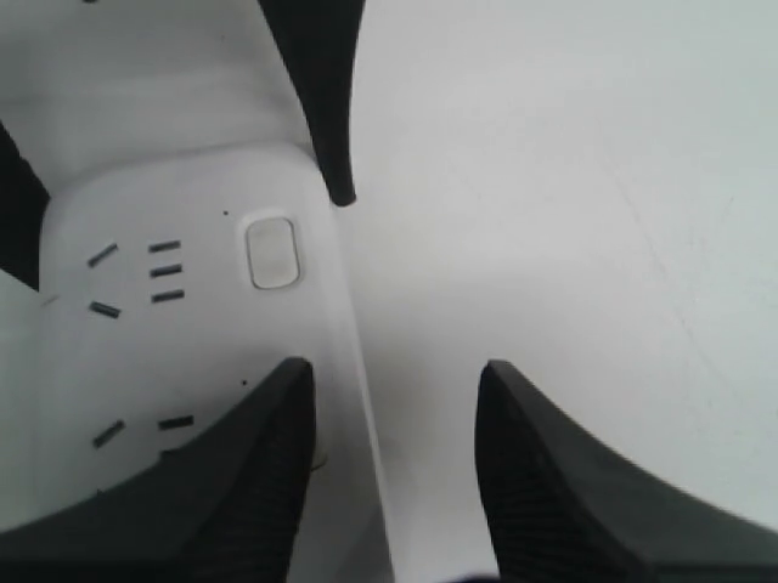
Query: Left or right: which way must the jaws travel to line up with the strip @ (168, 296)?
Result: left
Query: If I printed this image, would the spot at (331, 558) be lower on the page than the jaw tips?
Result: yes
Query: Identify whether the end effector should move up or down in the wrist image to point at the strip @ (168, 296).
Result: up
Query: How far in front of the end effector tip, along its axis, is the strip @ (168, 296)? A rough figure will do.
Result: 1 in
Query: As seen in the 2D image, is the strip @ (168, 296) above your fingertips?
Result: yes
